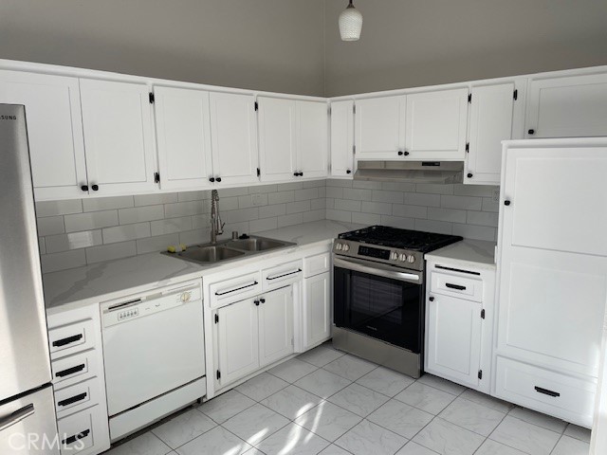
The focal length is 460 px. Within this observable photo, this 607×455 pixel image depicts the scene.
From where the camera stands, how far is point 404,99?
3654 mm

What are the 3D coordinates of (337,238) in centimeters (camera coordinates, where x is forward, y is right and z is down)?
(384, 28, 9)

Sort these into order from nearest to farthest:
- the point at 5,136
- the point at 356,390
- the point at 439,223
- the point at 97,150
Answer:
the point at 5,136
the point at 97,150
the point at 356,390
the point at 439,223

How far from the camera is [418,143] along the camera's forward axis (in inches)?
143

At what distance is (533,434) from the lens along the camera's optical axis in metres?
2.78

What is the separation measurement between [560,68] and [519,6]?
1.90ft

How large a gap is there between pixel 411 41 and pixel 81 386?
12.1ft

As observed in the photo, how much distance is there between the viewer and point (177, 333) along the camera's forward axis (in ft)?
9.37

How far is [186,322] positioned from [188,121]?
1347mm

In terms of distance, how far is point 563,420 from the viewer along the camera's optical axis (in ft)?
9.32

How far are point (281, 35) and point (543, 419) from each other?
3754 mm

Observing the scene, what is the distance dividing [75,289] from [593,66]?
3.52 m

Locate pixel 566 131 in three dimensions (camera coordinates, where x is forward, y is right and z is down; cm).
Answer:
(292, 169, -62)

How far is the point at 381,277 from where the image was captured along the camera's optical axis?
353 centimetres

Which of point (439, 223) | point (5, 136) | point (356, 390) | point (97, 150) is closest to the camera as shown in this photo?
point (5, 136)

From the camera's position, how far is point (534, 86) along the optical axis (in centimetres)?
302

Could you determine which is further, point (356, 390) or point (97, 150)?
point (356, 390)

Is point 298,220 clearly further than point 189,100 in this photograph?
Yes

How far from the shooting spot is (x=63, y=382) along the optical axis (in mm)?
2352

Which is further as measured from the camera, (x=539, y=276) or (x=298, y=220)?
(x=298, y=220)

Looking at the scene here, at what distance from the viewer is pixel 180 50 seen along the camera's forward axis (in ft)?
11.4

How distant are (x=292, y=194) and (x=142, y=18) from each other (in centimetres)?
198

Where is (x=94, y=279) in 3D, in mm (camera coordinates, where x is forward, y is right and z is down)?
(2732, -1255, 310)
